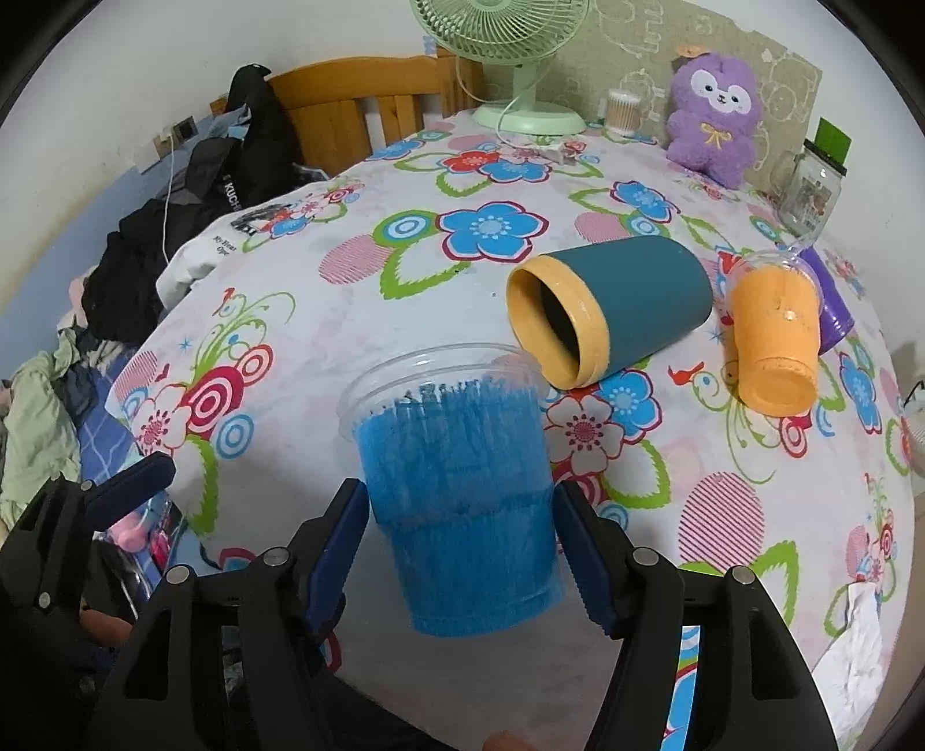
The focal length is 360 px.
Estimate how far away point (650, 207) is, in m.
0.276
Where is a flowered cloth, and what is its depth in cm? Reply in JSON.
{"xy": [380, 261], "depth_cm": 23.9}
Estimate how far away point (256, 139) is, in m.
0.577
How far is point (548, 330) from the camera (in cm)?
19.0
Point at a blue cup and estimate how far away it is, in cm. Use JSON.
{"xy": [444, 426], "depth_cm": 9.5}
